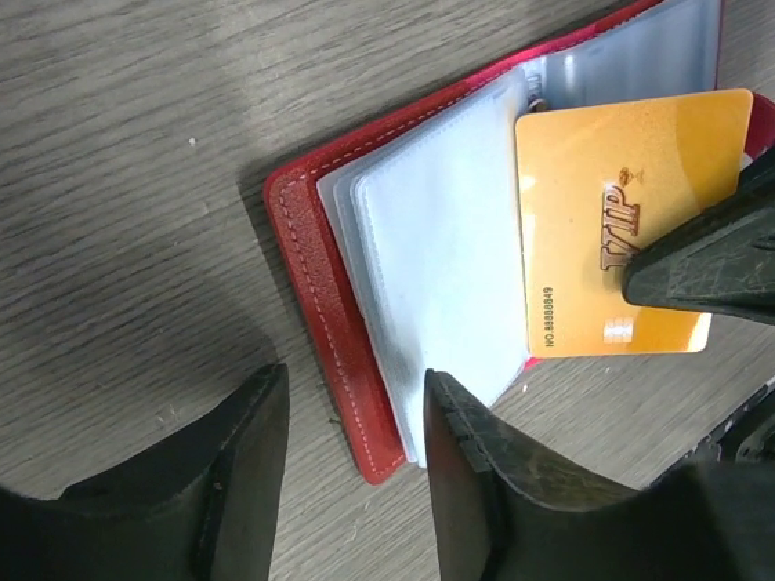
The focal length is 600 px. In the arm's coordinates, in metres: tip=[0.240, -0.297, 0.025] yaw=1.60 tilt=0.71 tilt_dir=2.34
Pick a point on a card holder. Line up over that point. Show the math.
Card holder: pixel (560, 75)
Spot straight below the gripper: (335, 365)
Offset right in the image ≈ 0.065 m
Offset up in the image ≈ 0.070 m
Image right, in the arm's axes = (cos(yaw), sin(yaw)) = (cos(1.60), sin(1.60)) = (-0.029, 1.000)
Image up, in the arm's axes = (-sin(yaw), cos(yaw)) = (-1.000, -0.029)
Move = offset right × image right + offset up × image up = 0.065 × (-0.029, 1.000) + 0.070 × (-1.000, -0.029) = (-0.072, 0.063) m
New position = tip + move = (0.240, -0.297) + (-0.072, 0.063) = (0.168, -0.234) m
Distance to move = √((-0.072)² + 0.063²) = 0.096 m
Lined up already (within 0.02 m)? 0.096 ≥ 0.02, so no
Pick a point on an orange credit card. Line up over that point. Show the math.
Orange credit card: pixel (629, 164)
Spot straight below the gripper: (335, 365)
Offset right in the image ≈ 0.074 m
Offset up in the image ≈ 0.049 m
Image right, in the arm's axes = (cos(yaw), sin(yaw)) = (cos(1.60), sin(1.60)) = (-0.029, 1.000)
Image up, in the arm's axes = (-sin(yaw), cos(yaw)) = (-1.000, -0.029)
Move = offset right × image right + offset up × image up = 0.074 × (-0.029, 1.000) + 0.049 × (-1.000, -0.029) = (-0.051, 0.073) m
New position = tip + move = (0.240, -0.297) + (-0.051, 0.073) = (0.189, -0.224) m
Distance to move = √((-0.051)² + 0.073²) = 0.089 m
Lined up already (within 0.02 m)? 0.089 ≥ 0.02, so no
